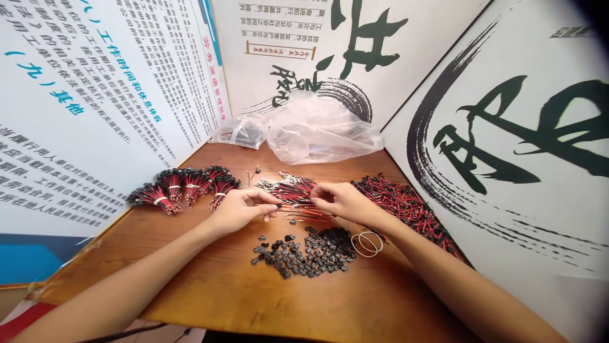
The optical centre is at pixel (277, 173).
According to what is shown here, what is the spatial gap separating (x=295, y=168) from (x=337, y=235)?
0.239 m

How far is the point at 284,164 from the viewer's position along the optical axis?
0.448m

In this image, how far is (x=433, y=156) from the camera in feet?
1.256

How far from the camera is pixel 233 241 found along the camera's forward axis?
27.9 cm

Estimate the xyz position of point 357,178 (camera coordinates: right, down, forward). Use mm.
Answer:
(223, 17, 428)

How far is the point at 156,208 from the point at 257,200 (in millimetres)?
227

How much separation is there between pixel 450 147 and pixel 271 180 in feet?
1.376

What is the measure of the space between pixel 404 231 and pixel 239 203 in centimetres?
24.0

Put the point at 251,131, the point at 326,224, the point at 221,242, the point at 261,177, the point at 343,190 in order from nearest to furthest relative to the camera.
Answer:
1. the point at 343,190
2. the point at 221,242
3. the point at 326,224
4. the point at 261,177
5. the point at 251,131

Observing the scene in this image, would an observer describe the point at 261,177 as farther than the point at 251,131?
No

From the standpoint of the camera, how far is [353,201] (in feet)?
0.752

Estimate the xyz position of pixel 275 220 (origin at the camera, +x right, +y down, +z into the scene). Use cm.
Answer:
(-0.5, 12.5, 31.1)

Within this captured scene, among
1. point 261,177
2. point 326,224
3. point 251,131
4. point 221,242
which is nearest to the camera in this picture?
point 221,242

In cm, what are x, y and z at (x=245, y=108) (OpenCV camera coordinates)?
(-12.7, -33.6, 60.1)

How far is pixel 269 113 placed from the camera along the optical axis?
0.598 m

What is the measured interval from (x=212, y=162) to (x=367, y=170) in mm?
449

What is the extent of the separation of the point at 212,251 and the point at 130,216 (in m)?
0.190

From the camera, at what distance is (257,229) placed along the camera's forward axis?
296mm

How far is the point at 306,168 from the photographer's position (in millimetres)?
442

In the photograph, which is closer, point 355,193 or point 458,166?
point 355,193

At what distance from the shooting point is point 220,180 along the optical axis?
0.322 m

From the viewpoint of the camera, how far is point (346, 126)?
0.489 metres

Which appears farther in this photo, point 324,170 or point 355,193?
point 324,170
